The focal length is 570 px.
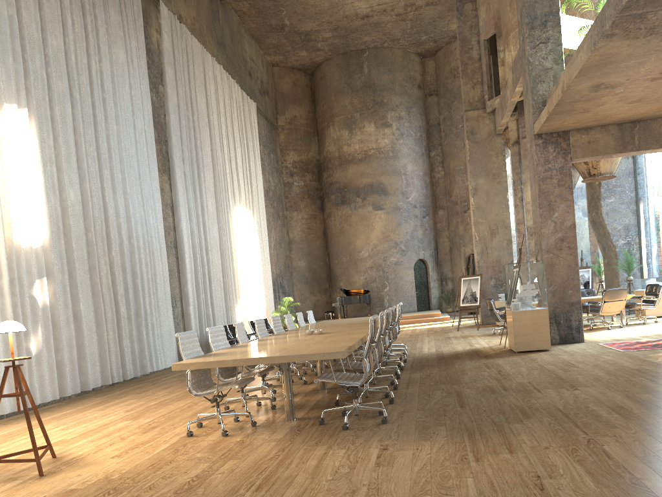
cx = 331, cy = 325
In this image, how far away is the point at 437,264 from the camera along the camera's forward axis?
25537 millimetres

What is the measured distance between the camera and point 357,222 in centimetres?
2448

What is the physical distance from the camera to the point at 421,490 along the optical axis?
347cm

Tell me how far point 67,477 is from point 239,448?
4.50ft

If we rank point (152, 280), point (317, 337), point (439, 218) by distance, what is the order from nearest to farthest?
point (317, 337)
point (152, 280)
point (439, 218)

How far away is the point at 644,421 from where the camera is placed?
4576mm

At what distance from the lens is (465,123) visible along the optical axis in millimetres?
17231

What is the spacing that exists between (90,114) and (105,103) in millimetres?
699

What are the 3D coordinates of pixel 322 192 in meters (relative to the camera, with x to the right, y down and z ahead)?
(-0.37, -6.13, 26.24)

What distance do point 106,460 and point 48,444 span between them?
65 centimetres

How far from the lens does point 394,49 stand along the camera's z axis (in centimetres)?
2406

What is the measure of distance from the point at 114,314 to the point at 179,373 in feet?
6.21

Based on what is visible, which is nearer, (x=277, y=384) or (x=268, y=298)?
(x=277, y=384)

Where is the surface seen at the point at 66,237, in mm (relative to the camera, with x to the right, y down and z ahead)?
(-4302, -1425, 9255)

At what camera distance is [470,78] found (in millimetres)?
17173

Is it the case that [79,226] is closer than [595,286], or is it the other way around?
[79,226]

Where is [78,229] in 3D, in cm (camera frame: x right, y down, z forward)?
(-425, -162, 957)

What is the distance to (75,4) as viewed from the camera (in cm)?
1003

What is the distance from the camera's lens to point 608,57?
22.8 ft

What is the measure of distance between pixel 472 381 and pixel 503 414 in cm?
201

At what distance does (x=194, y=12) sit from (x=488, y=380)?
1437cm

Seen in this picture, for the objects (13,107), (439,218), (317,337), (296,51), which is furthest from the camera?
(439,218)

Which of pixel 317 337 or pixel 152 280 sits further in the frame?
pixel 152 280
